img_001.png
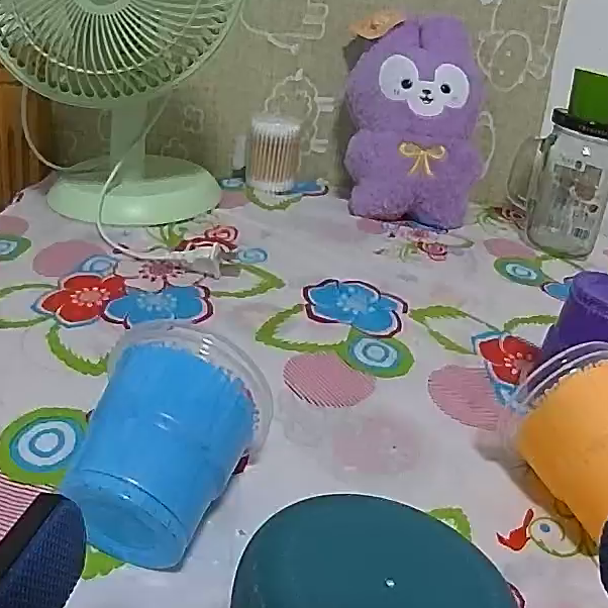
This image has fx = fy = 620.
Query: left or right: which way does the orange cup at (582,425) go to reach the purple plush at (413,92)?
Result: left
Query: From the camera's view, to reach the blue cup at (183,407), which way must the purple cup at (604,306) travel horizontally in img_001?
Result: left
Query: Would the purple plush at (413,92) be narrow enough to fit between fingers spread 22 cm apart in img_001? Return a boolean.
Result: True
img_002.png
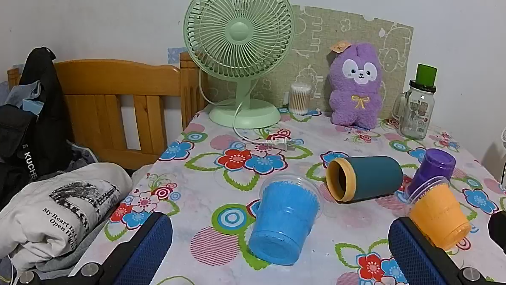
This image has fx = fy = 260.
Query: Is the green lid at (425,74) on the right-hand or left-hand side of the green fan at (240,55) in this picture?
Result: right
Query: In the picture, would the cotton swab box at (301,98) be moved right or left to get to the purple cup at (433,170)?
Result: right
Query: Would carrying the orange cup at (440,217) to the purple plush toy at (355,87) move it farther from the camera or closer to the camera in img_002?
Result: farther
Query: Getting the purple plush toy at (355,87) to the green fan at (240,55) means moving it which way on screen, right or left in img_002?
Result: left
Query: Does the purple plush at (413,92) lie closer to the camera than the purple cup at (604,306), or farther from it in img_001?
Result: farther
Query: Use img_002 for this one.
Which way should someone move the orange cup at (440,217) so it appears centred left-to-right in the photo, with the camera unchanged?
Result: left
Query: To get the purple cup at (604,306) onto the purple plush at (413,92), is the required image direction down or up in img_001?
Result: up
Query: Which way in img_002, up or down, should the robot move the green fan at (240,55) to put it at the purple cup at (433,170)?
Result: down
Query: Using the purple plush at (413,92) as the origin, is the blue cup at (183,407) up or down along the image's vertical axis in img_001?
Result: down
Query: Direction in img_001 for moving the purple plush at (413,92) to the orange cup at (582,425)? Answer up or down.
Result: down
